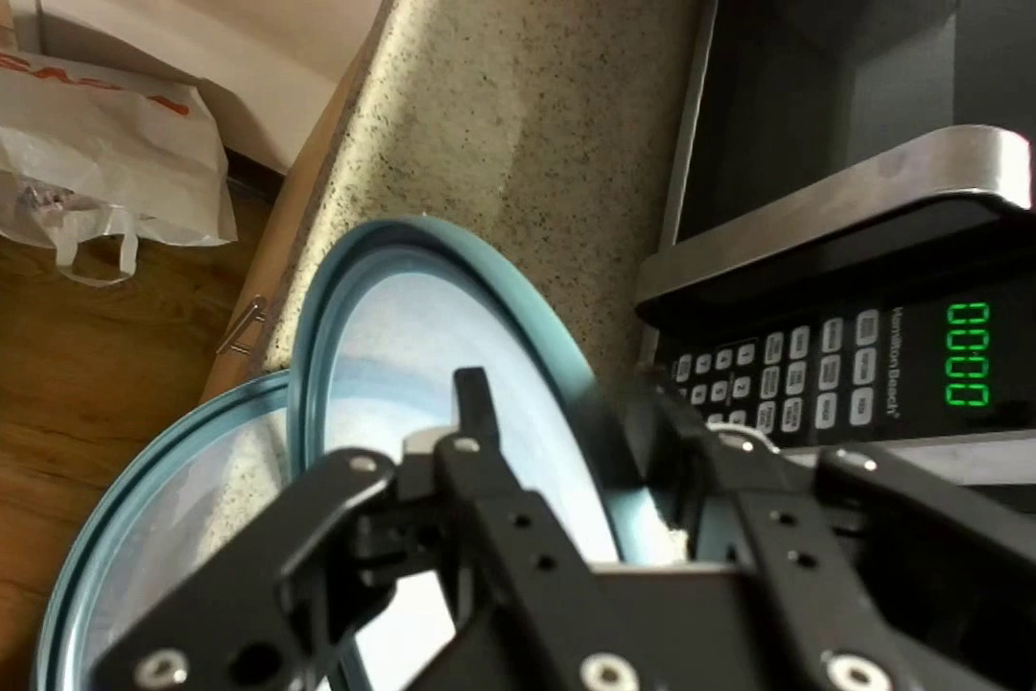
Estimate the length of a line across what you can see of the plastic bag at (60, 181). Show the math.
Real size ≈ 25.5 cm
Opposite edges: (47, 245), (84, 65)
Size in pixels = √((84 - 47)² + (245 - 65)²) = 184 px
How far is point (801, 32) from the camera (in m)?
0.45
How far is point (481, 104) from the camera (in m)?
0.49
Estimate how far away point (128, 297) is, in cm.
116.3
